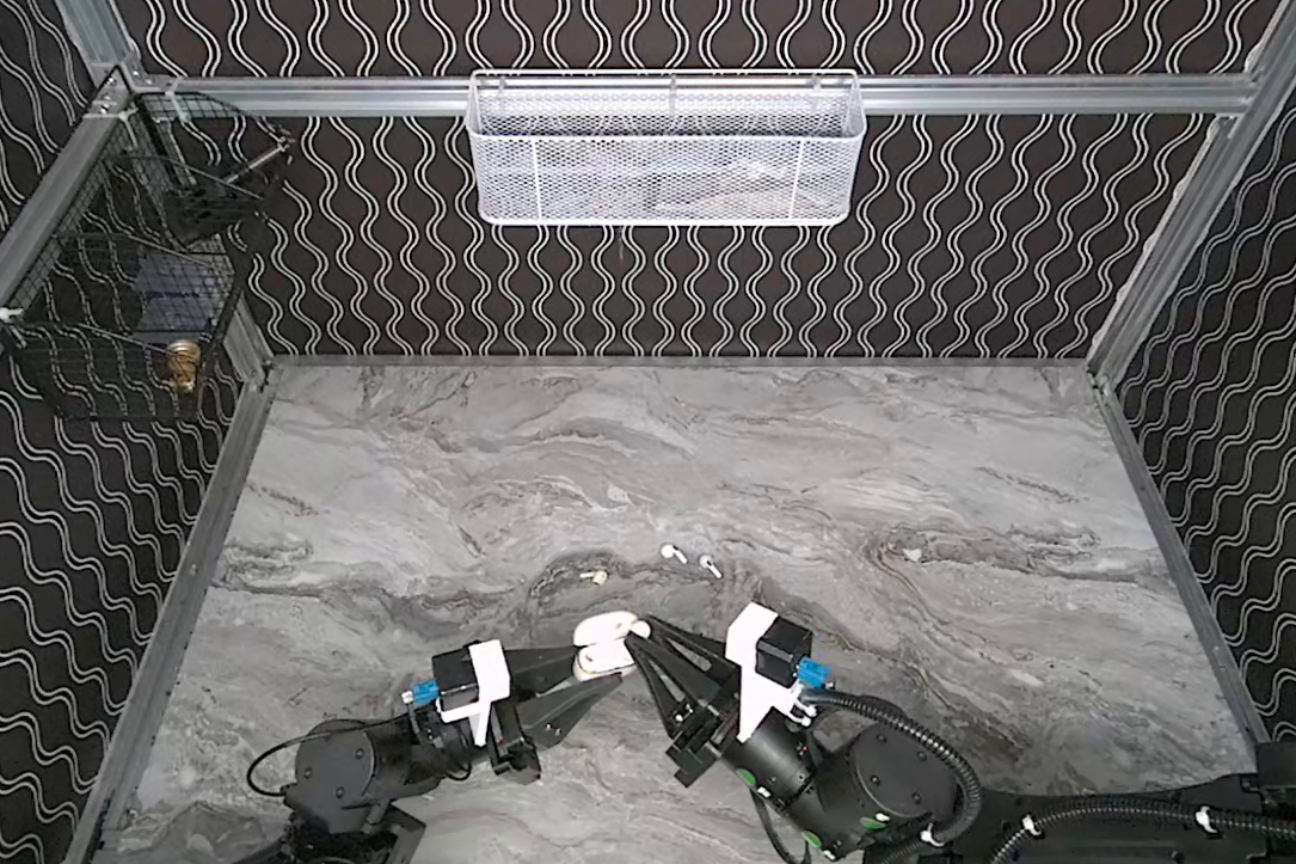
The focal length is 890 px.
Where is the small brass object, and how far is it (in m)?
(183, 351), 0.836 m
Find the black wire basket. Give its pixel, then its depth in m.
(137, 273), 0.927 m
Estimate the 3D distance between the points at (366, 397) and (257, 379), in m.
0.18
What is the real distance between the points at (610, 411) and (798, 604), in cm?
36.0
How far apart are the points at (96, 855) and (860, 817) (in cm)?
74.2
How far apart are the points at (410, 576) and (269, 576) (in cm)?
16.1
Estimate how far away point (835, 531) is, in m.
1.06
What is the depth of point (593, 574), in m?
1.01
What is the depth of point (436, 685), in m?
0.58
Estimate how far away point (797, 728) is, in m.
0.59
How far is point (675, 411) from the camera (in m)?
1.18
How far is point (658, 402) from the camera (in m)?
1.18
